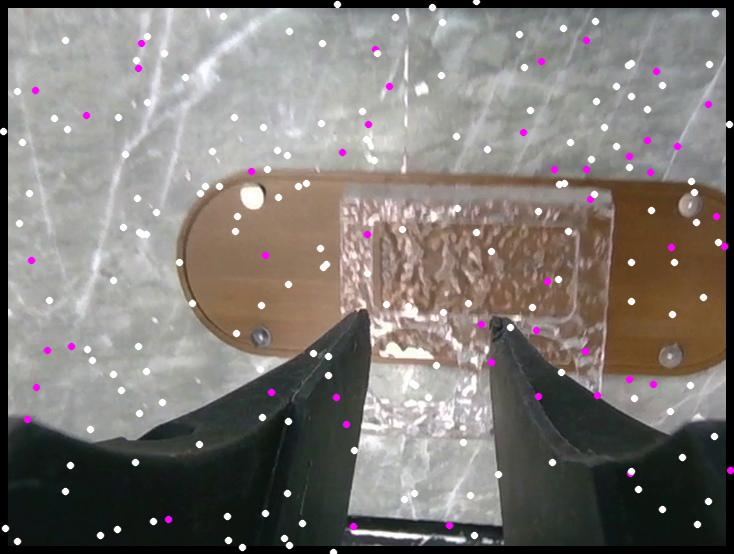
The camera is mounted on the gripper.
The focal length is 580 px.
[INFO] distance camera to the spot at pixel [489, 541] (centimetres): 34.7
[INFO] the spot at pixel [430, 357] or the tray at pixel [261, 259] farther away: tray at pixel [261, 259]
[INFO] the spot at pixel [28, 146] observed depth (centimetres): 36.1
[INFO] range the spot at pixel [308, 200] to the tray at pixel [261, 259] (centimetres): 4.2
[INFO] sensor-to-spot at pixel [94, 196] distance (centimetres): 35.8
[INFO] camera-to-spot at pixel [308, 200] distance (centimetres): 30.3
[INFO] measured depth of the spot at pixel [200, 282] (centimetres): 32.5
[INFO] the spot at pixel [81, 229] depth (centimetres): 36.4
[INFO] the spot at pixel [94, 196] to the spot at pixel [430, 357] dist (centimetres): 24.0
